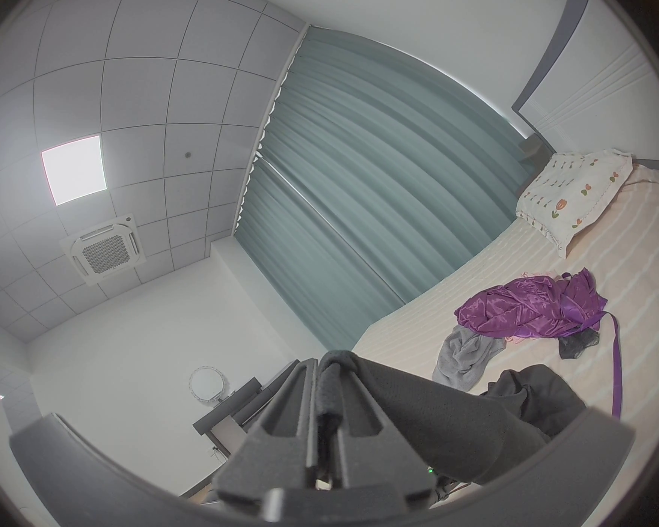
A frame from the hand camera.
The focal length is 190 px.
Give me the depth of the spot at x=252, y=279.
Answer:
About 119.4 in.
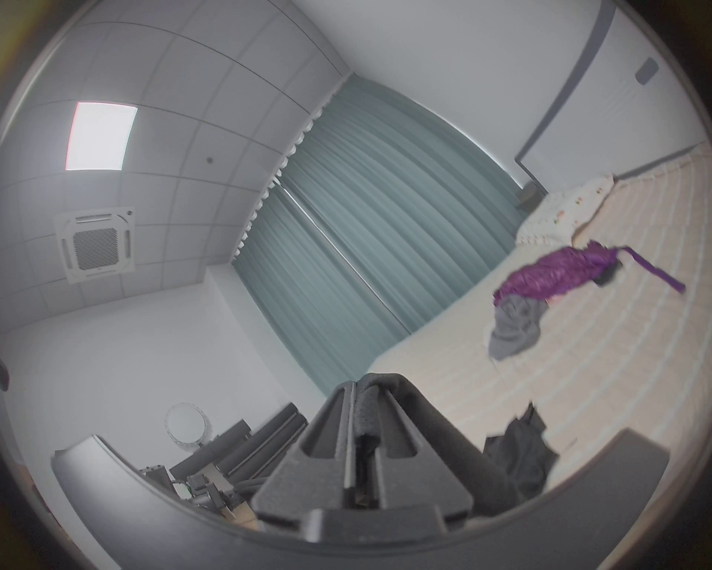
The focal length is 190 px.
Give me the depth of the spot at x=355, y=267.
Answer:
About 79.4 in.
